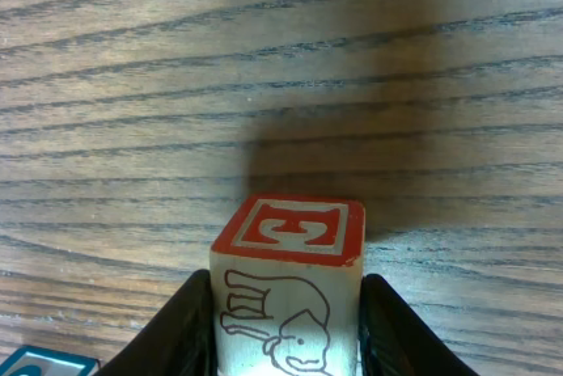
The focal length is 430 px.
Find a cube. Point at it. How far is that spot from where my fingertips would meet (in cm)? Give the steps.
Where the fingertips would meet: pixel (299, 296), depth ~ 9.5 cm
Cube: pixel (287, 245), depth ~ 8.5 cm
Ahead = object depth - fingertip depth = 8.5 - 9.5 = -1.0 cm
Right of the fingertips ~ -0.2 cm
Down from the fingertips ~ -1.4 cm
Distance = sqrt(ahead**2 + right**2 + down**2) = sqrt((-1.0)**2 + (-0.2)**2 + (-1.4)**2) = 1.7 cm
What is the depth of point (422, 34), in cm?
9.2
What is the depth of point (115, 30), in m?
0.104
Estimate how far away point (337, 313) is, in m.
0.080
